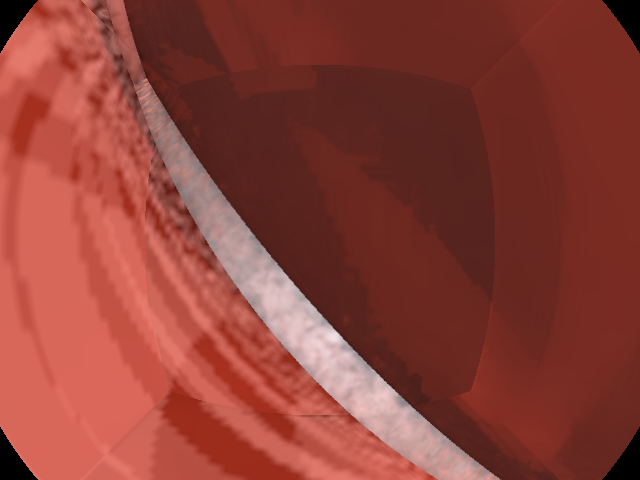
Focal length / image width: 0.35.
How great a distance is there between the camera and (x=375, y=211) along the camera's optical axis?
0.13 meters

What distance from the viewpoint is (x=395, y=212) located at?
0.11m

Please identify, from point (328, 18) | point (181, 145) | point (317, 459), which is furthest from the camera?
point (181, 145)

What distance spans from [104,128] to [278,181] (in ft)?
0.59

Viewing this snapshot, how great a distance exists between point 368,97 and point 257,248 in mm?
546

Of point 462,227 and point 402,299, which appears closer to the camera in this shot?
point 462,227

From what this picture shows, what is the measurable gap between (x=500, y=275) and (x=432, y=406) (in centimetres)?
37.8

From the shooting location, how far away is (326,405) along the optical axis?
0.897 ft

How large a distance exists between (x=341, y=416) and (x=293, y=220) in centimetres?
32.3

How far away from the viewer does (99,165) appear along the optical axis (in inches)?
3.14

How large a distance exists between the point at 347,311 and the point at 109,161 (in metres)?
0.33

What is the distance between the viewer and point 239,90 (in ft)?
0.51

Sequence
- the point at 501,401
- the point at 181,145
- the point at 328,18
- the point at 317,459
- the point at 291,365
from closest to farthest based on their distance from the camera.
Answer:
the point at 328,18, the point at 317,459, the point at 501,401, the point at 291,365, the point at 181,145

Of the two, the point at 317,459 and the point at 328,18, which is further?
the point at 317,459

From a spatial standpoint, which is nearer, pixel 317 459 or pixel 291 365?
pixel 317 459

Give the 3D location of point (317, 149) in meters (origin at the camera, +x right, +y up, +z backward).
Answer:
(-0.002, 0.057, -0.132)

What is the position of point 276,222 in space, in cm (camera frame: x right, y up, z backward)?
(-6.3, 2.5, -31.8)

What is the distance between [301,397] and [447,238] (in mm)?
210

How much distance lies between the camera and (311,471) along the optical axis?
0.211ft

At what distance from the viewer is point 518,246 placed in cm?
6.2

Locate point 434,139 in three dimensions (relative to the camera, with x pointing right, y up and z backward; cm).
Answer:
(4.2, 3.7, -6.9)

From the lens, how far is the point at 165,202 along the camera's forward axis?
26.5 cm

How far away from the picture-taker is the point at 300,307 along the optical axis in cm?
53.2
